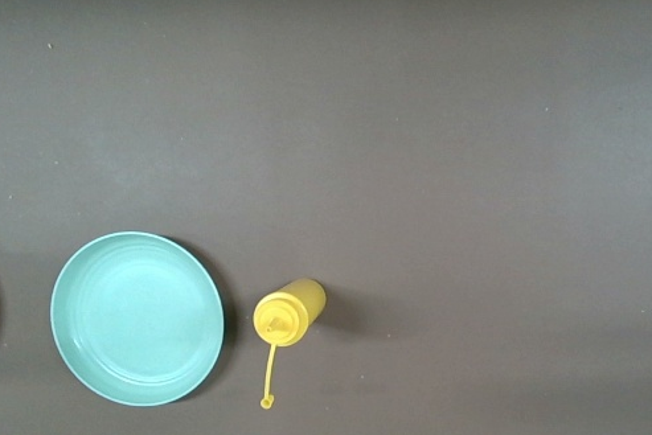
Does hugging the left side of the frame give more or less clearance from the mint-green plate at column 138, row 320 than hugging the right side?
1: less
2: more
1
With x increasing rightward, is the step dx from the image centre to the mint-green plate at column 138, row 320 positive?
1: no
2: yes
1
